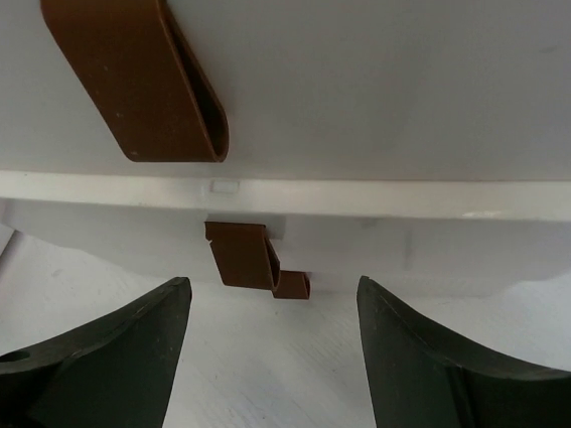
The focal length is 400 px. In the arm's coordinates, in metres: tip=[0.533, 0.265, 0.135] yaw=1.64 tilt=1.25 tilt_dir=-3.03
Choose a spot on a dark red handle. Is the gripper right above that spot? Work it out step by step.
Dark red handle: at (244, 254)
Spot straight below the gripper: (272, 288)
Offset right in the picture ~ -0.006 m
Offset up in the picture ~ 0.006 m
Picture right, in the arm's axes = (cos(yaw), sin(yaw)) = (cos(1.64), sin(1.64)) = (-0.069, 0.998)
Picture up, in the arm's axes = (-sin(yaw), cos(yaw)) = (-0.998, -0.069)
Move = offset right * picture right + offset up * picture up = -0.006 * (-0.069, 0.998) + 0.006 * (-0.998, -0.069) = (-0.006, -0.006) m
Target = tip + move = (0.533, 0.265) + (-0.006, -0.006) = (0.527, 0.259) m
Distance to move = sqrt((-0.006)**2 + (-0.006)**2) = 0.008 m
Lined up (within 0.02 m)? 0.008 < 0.02, so yes
